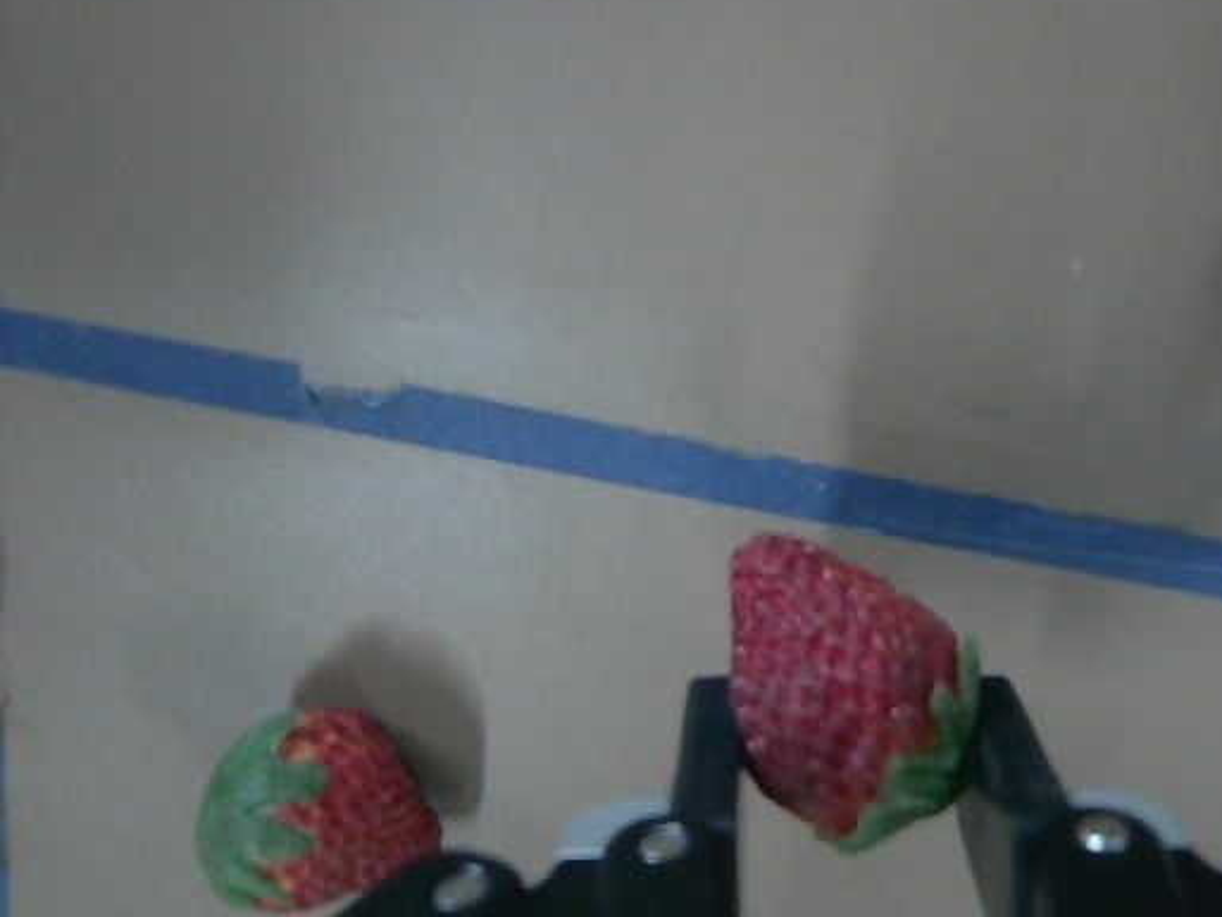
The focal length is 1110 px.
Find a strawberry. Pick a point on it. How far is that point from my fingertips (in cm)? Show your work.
Where the fingertips would meet: at (849, 747), depth ≈ 16.0 cm
Strawberry: at (853, 689), depth ≈ 13.0 cm
Forward = object depth - fingertip depth = 13.0 - 16.0 = -3.0 cm
Right of the fingertips ≈ -0.2 cm
Down from the fingertips ≈ -1.8 cm
Distance = √(forward² + right² + down²) = √((-3.0)² + (-0.2)² + (-1.8)²) = 3.5 cm
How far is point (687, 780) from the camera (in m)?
0.129
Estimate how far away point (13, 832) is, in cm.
20.2
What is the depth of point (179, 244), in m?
0.168
